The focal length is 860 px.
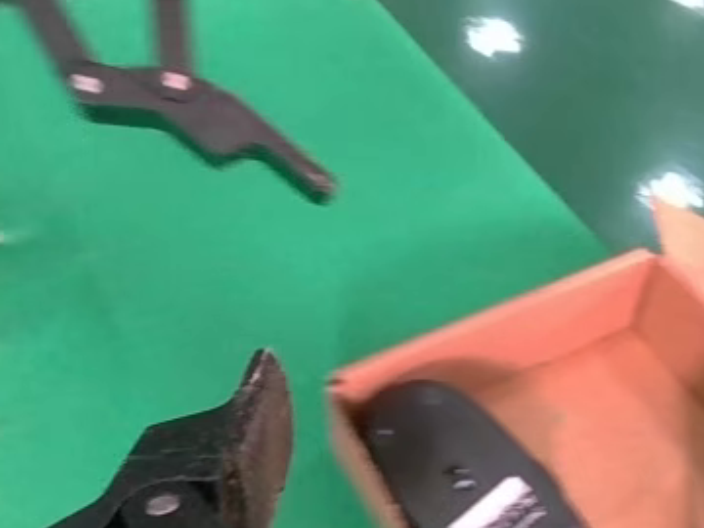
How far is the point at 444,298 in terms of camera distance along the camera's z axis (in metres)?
0.484

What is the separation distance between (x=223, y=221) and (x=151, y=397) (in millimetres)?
133

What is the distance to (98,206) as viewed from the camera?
0.515m

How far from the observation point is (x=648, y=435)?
40.2cm

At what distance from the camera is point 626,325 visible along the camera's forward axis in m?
0.445

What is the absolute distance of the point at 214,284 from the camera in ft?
1.561

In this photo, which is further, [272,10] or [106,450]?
[272,10]

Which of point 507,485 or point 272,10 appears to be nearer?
point 507,485

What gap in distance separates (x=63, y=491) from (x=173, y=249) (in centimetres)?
16.0

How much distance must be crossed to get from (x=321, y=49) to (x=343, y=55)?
17mm

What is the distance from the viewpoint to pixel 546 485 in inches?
13.12

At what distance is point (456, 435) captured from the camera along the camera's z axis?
1.151 ft

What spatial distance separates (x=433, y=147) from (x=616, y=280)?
0.687 feet

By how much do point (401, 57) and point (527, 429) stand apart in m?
0.361

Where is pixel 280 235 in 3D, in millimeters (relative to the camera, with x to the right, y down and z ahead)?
(-40, -16, 511)

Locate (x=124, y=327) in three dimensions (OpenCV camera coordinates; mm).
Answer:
(-113, 33, 448)

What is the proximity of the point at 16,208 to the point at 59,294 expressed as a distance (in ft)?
0.244

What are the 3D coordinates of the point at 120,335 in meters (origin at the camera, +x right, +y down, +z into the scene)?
(-0.114, 0.037, 0.443)

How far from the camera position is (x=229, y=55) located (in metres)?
0.648

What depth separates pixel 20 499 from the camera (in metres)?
0.372
